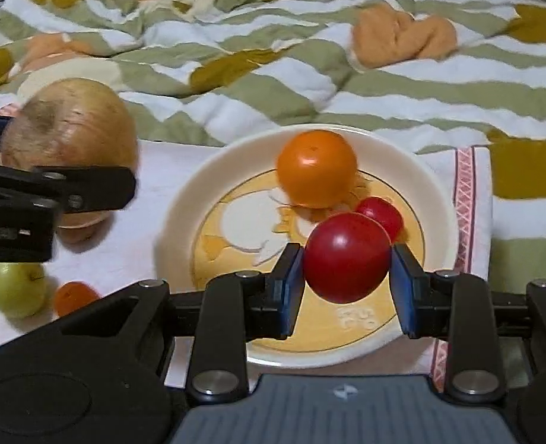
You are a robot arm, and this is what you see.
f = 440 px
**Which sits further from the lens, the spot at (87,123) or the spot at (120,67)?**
The spot at (120,67)

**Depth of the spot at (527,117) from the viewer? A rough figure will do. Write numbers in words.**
Sixty-one centimetres

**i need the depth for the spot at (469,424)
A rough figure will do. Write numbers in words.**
Five centimetres

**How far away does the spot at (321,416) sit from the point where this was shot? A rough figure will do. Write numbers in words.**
Six centimetres

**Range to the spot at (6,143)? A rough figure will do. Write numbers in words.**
Eighteen centimetres

